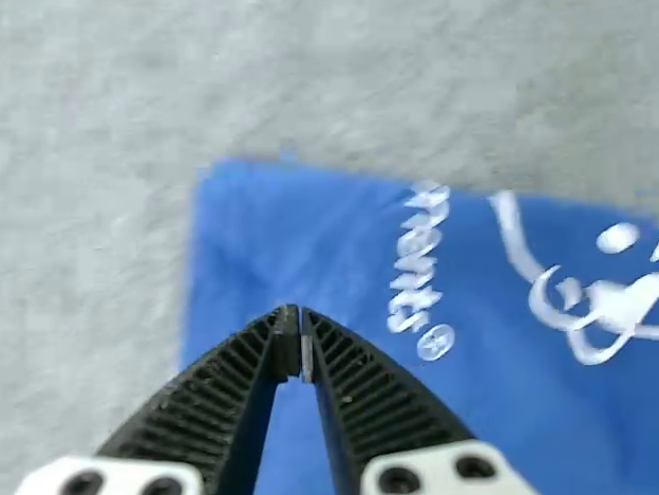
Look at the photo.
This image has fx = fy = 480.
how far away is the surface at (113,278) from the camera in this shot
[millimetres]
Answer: Around 199 mm.
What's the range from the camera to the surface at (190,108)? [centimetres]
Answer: Looks like 19.6 cm.
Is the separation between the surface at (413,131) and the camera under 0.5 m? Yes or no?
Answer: yes
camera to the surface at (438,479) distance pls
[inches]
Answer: It's about 2.8 in away.
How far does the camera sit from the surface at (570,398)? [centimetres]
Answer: 20.5 cm from the camera.
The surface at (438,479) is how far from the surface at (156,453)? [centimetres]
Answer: I'd say 4.5 cm.
